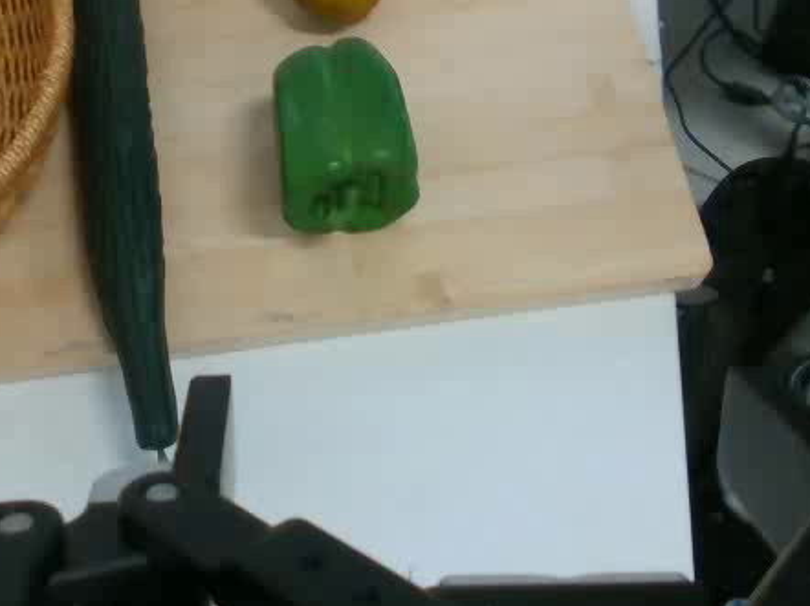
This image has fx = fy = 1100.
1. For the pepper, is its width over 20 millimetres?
yes
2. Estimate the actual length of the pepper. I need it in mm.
87
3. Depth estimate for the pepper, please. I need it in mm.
471
